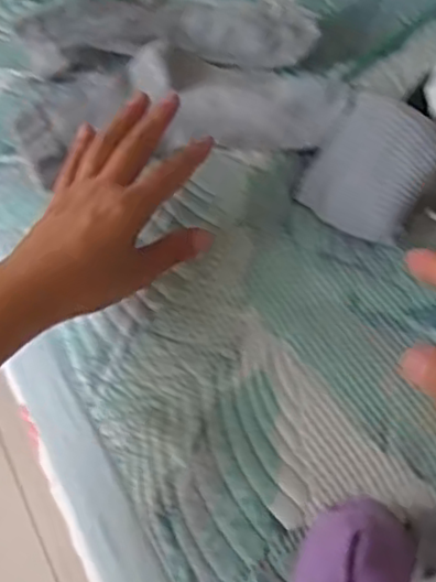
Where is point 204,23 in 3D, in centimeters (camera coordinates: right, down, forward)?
(-1.1, -21.4, 58.0)

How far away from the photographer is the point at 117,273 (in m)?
0.43

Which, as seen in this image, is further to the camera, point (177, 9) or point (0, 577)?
point (0, 577)

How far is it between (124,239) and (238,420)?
0.413 feet

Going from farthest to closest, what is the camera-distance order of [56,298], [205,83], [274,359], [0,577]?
[0,577] > [205,83] > [274,359] > [56,298]

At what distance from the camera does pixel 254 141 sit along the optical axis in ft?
1.76

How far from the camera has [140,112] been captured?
0.47 m

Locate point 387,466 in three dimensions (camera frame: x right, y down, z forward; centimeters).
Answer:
(9.5, 9.9, 40.7)

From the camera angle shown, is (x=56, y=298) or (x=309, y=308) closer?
(x=56, y=298)

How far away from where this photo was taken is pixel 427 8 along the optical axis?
1.982 feet

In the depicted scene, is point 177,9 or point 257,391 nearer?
point 257,391

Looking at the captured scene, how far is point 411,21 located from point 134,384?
380 millimetres

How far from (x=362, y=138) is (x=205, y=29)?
0.616 ft

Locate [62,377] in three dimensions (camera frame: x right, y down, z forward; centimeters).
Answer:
(-10.1, 5.6, 47.7)

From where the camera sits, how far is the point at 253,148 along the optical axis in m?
0.53

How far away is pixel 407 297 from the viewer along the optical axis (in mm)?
459

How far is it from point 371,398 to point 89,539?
19.3 centimetres

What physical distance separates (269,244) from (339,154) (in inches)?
2.97

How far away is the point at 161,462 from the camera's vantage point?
16.96 inches

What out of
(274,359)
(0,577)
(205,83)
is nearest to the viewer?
(274,359)

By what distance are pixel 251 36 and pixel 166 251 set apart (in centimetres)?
22.3

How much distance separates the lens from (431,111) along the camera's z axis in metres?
0.47

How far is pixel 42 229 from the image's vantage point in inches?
16.83
